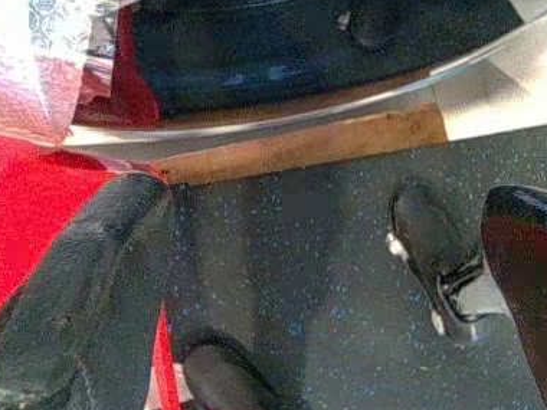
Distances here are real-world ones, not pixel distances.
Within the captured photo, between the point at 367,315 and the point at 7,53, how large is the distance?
1.827 feet

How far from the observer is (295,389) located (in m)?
0.687

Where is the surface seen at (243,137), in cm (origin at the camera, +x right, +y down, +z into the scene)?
(-3.5, -8.3, 70.4)

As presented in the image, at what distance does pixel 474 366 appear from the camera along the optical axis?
0.704m

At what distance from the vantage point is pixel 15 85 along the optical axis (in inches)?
9.37

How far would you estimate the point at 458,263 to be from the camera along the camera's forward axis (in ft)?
2.226

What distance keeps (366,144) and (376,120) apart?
0.033 meters

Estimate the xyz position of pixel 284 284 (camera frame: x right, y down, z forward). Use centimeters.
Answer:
(1.2, 8.9, 67.9)

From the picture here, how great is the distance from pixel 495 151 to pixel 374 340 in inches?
11.11

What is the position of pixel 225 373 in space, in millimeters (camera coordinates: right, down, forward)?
(-53, 185, 663)

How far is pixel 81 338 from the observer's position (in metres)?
0.063

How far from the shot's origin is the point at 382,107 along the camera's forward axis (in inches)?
28.16

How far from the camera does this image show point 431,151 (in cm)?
72.8

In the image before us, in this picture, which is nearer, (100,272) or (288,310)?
(100,272)

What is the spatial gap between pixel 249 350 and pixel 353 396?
0.133m

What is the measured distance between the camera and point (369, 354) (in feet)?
2.280

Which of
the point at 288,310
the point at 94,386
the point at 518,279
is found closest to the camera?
the point at 94,386

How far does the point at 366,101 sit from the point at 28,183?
18.67 inches

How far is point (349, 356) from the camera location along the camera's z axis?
0.693 metres

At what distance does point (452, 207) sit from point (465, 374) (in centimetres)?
19.8

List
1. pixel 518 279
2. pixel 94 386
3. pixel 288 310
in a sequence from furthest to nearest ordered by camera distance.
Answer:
1. pixel 288 310
2. pixel 518 279
3. pixel 94 386

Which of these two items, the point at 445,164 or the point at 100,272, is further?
the point at 445,164

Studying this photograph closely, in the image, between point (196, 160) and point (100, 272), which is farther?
point (196, 160)
